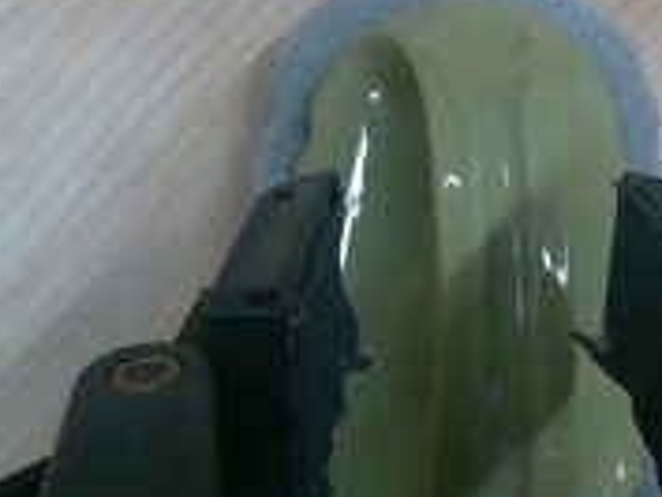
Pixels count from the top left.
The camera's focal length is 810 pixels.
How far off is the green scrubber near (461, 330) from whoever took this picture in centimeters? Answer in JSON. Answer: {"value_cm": 12.5}
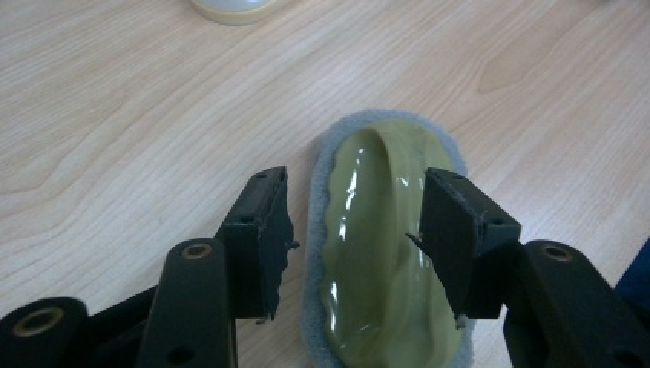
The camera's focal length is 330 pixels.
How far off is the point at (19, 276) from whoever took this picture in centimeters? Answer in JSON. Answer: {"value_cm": 15.9}
